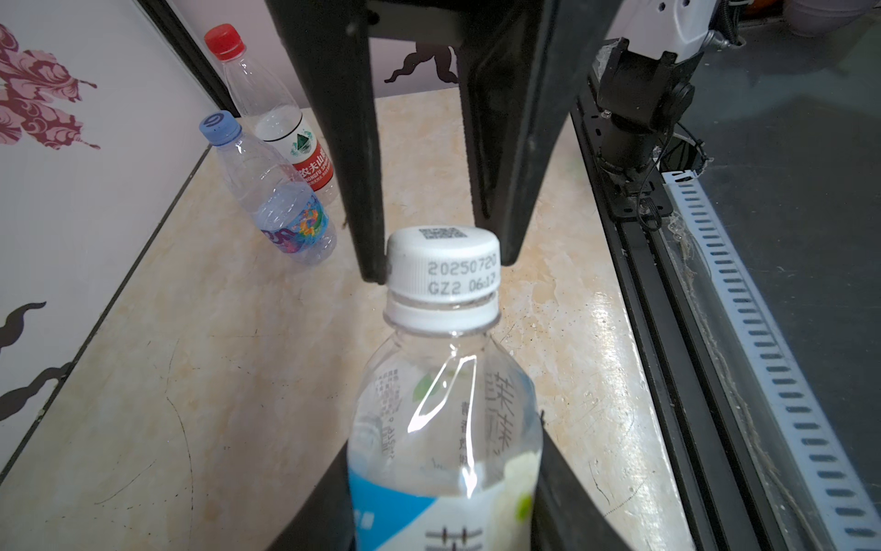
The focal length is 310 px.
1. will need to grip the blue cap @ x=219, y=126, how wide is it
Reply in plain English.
Edge to edge, the blue cap @ x=219, y=126 spans 3.1 centimetres.
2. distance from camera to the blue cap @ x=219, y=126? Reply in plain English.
The picture puts the blue cap @ x=219, y=126 at a depth of 28.8 centimetres.
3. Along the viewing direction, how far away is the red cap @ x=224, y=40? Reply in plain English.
The camera is separated from the red cap @ x=224, y=40 by 31.1 centimetres.
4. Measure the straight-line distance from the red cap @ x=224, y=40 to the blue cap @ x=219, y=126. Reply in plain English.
The red cap @ x=224, y=40 and the blue cap @ x=219, y=126 sit about 9.4 centimetres from each other.
